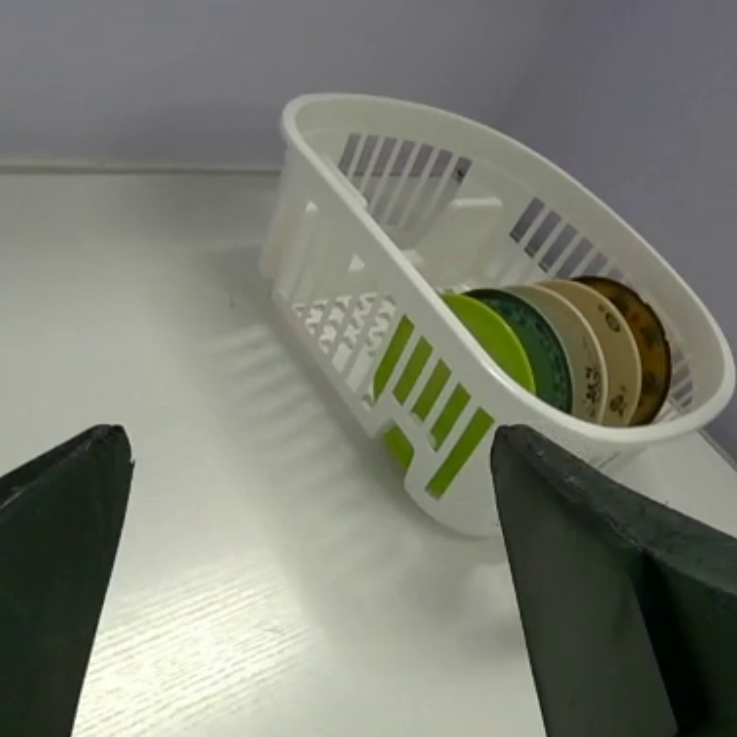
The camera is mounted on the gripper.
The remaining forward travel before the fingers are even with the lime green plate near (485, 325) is 26.8cm.
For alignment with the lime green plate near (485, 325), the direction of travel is right.
